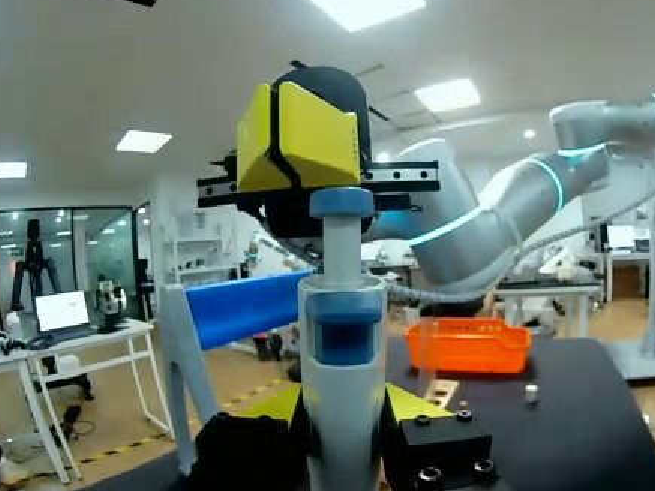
Distance to point 492,166 exceeds distance to point 562,487 by how much? [cm] Roughly is fine. Don't use digits. four hundred fifty-seven centimetres
In three-dimensional space, how far apart are point 86,336 and point 266,38? [cm] Roughly is fine. Don't use digits. two hundred twenty-six centimetres
How far is point 492,166 located from point 171,208? [cm] Roughly is fine. Don't use digits. five hundred twenty-nine centimetres
What's the distance from my viewpoint to point 266,38? [cm] Roughly is fine. Don't use digits. one hundred ninety-five centimetres
How far off is point 86,336 from whoever took this picture? [cm] Roughly is fine. Don't use digits. one hundred thirty-one centimetres
Give me the range from the camera to point 507,147. [cm] Roughly is fine. Don't use digits. four hundred thirty-nine centimetres
